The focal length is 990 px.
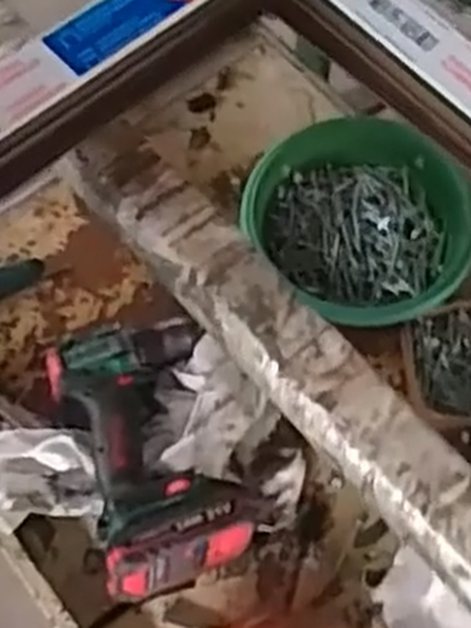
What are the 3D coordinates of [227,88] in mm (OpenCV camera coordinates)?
(-9, -258, 1114)

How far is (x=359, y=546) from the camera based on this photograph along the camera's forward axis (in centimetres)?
88.5

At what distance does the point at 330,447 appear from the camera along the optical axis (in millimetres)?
692

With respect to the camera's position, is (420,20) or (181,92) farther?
(181,92)

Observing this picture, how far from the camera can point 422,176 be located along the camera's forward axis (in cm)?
101.9

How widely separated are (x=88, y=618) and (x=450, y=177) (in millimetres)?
540

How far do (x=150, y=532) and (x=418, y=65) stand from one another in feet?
1.339

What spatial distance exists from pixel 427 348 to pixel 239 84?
1.291 feet

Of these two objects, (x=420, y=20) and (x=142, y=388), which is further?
(x=142, y=388)

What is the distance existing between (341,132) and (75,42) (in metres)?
0.393

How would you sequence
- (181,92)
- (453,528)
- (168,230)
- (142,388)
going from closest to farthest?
(453,528) < (168,230) < (142,388) < (181,92)

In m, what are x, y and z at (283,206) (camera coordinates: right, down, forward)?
(0.049, -0.111, 1.007)

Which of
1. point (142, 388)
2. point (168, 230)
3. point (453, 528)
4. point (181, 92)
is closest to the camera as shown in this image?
point (453, 528)

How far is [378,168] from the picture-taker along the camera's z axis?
102.0cm

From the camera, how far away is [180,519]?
0.797 meters

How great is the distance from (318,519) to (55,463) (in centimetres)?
23.5

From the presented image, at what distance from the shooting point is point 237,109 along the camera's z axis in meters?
1.099

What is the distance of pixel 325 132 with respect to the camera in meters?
1.012

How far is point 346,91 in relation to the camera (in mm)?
1107

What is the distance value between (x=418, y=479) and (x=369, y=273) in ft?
1.115

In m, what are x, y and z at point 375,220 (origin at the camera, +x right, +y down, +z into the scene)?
(0.143, -0.095, 0.999)

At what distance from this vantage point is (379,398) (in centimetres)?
69.7

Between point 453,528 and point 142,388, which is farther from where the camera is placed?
point 142,388
